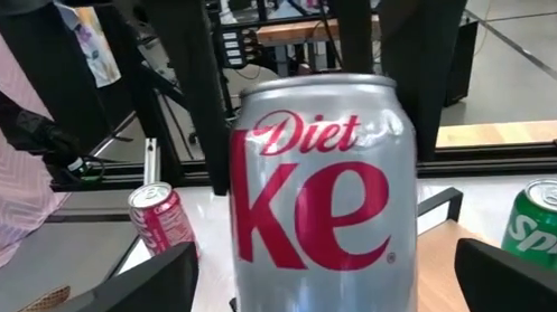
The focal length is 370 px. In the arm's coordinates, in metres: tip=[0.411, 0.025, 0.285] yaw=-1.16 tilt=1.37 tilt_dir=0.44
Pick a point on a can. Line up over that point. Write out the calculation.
Can: pixel (323, 224)
Spot straight below the gripper: (328, 261)
Error right in the image ≈ -0.001 m
Error up in the image ≈ 0.000 m
Image right, in the arm's axes = (cos(yaw), sin(yaw)) = (cos(-1.16), sin(-1.16)) = (0.399, -0.917)
Image up, in the arm's axes = (-sin(yaw), cos(yaw)) = (0.917, 0.399)
Move = error right × image right + error up × image up = -0.001 × (0.399, -0.917) + 0.000 × (0.917, 0.399) = (0.000, 0.001) m
New position = tip + move = (0.411, 0.025) + (0.000, 0.001) = (0.411, 0.026) m
Length of the move = √(0.000² + 0.001²) = 0.001 m
Already lined up (within 0.02 m)? 0.001 < 0.02, so yes
